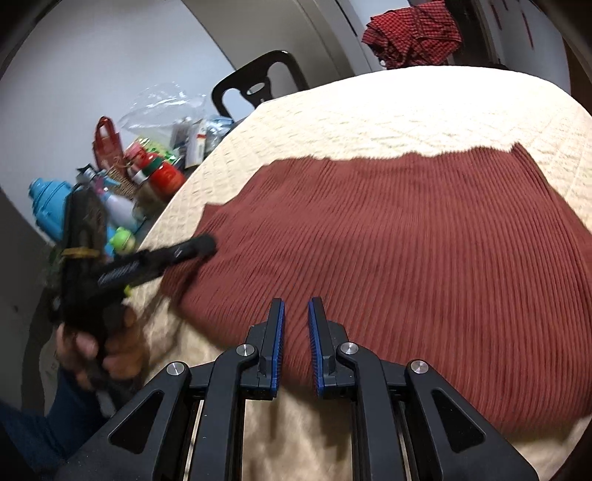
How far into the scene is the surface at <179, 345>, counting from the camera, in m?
Maybe 0.171m.
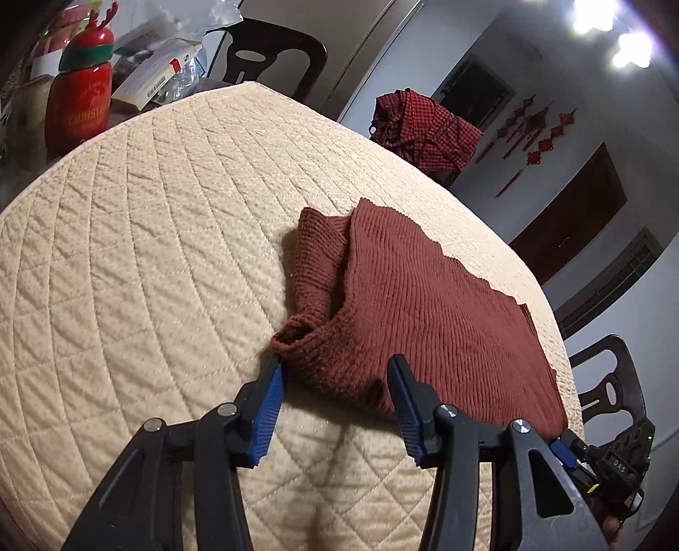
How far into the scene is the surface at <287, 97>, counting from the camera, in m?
Maybe 0.410m.
